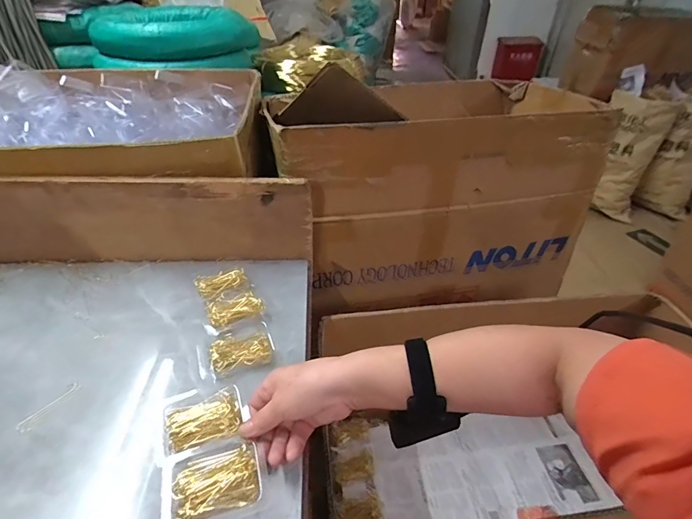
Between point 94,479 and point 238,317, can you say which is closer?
point 94,479

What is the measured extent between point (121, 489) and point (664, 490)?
0.424 m

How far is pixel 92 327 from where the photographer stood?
1.721 ft

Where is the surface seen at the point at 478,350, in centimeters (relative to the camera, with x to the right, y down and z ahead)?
(12.3, 8.5, 36.3)

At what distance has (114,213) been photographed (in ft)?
1.903

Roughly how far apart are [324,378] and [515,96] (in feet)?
2.953

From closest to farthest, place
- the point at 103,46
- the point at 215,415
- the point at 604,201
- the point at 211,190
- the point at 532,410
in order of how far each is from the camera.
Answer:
1. the point at 532,410
2. the point at 215,415
3. the point at 211,190
4. the point at 103,46
5. the point at 604,201

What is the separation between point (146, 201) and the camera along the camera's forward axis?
0.566m

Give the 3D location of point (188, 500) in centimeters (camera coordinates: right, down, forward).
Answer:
(-13.9, 21.2, 34.3)

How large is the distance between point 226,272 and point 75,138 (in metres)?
0.339

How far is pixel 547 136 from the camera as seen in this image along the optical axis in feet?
2.182

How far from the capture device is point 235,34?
1.208 meters

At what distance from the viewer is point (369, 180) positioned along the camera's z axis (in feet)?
2.103

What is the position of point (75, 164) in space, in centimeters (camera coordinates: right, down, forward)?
(-37.1, -13.0, 53.5)

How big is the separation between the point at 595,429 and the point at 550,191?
0.619m

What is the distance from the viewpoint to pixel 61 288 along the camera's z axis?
0.584 meters

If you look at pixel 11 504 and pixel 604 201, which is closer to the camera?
pixel 11 504

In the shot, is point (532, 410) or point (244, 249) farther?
point (244, 249)

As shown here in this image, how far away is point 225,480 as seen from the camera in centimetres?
35.9

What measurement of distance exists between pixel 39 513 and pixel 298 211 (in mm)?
438

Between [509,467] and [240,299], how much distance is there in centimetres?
61.9

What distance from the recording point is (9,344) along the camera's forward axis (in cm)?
49.7

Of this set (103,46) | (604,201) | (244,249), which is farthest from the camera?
(604,201)
